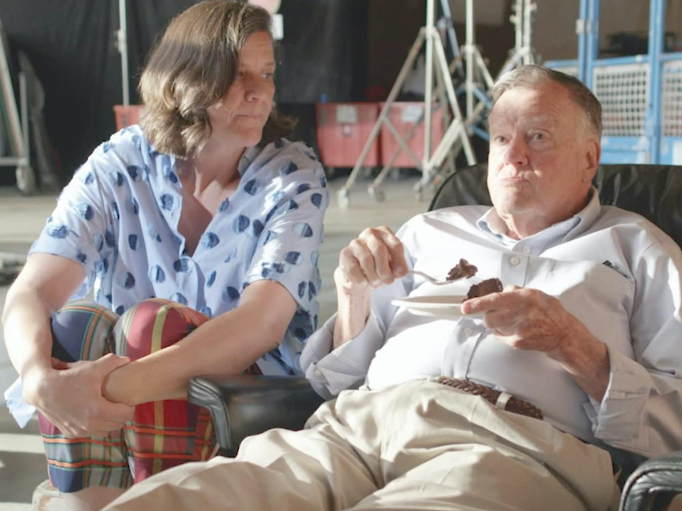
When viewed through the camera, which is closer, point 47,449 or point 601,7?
point 47,449

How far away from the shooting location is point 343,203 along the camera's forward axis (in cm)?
743

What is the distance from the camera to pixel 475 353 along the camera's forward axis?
54.8 inches

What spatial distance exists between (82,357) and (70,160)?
8.79m

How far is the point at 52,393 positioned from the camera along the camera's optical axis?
4.84 feet

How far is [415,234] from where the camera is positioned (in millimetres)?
1672

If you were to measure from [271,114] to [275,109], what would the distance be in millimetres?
67

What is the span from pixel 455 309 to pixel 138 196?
0.86 metres

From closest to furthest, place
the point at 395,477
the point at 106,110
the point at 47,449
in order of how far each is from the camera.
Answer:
the point at 395,477 < the point at 47,449 < the point at 106,110

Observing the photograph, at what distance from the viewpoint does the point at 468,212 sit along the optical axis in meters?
1.71

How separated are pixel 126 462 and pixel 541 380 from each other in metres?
0.70

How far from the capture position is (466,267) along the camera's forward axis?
1495mm

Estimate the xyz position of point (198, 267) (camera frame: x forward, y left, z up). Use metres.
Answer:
(1.82, 0.27, -0.02)

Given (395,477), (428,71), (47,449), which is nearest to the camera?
(395,477)

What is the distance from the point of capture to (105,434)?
4.97ft

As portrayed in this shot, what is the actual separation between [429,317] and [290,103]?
8.56 m

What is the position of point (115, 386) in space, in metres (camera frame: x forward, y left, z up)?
(1.48, 0.35, -0.20)

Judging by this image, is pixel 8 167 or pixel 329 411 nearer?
pixel 329 411

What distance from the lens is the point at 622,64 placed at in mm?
5664

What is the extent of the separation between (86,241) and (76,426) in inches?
16.5

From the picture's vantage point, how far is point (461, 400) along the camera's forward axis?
1.30 metres

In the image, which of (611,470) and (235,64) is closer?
(611,470)

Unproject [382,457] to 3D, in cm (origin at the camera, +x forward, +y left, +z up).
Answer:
(131, -6, -28)
